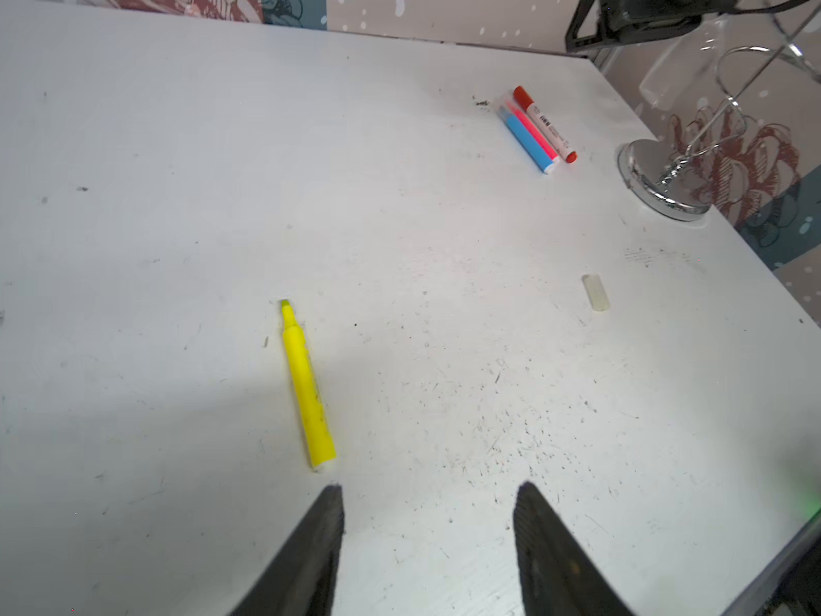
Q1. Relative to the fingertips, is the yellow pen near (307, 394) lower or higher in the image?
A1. higher

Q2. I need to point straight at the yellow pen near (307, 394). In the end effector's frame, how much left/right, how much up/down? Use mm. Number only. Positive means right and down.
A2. [-80, 74]

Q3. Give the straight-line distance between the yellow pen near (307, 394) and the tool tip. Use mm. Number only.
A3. 167

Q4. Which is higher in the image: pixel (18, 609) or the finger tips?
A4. the finger tips

